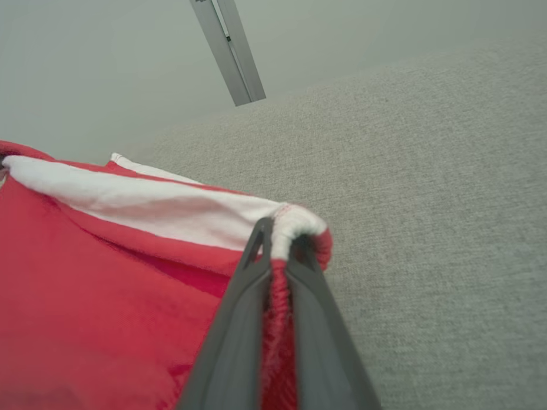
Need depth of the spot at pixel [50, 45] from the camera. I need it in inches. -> 23.1 inches.
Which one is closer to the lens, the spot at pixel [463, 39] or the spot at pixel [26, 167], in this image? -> The spot at pixel [26, 167].
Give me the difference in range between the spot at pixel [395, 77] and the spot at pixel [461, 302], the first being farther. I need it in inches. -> 6.2 inches.
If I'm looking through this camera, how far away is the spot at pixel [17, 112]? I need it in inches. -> 27.3 inches.
